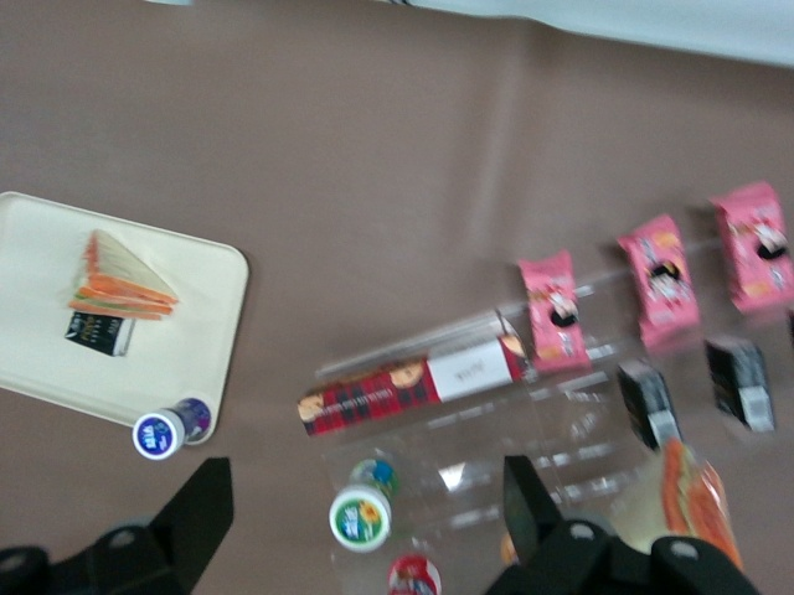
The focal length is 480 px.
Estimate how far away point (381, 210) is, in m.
0.593
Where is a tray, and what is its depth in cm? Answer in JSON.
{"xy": [178, 356], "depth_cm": 63.2}
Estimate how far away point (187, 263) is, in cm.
62.5
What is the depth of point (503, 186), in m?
0.574
